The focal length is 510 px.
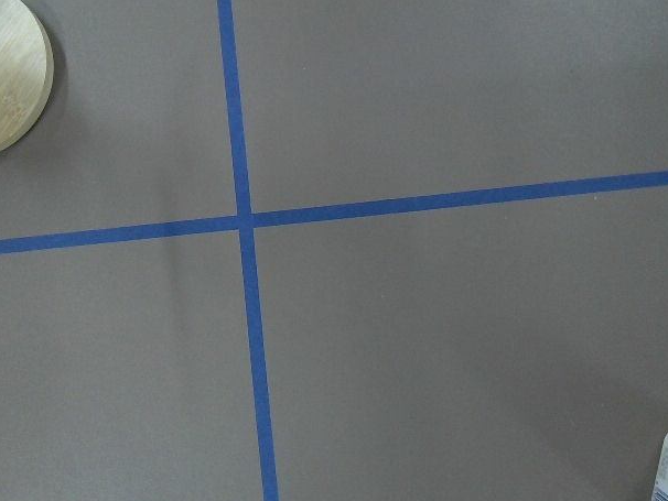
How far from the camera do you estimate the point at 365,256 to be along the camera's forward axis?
35.8 centimetres

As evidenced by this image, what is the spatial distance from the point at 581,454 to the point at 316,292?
211 millimetres

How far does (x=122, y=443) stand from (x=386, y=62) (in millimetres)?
325

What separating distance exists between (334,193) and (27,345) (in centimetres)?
24.2

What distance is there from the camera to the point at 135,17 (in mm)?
366

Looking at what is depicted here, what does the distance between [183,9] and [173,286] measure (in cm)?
19.9

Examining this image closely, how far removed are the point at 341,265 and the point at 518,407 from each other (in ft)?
0.510

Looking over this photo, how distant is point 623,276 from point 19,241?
0.424 m

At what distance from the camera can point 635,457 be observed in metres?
0.350

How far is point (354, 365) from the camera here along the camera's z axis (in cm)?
35.5

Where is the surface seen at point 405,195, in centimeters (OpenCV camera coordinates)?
(5.0, -3.9, 35.9)

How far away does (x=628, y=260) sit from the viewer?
355 mm

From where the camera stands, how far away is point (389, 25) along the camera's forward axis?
363 mm

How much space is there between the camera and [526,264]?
0.356m

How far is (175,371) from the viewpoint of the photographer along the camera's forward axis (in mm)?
357

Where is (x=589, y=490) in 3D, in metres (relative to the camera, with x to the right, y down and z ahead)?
(0.174, 0.164, 0.350)

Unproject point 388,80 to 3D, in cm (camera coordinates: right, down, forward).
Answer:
(3.8, -12.0, 36.2)

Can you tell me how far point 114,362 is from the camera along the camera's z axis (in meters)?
0.358
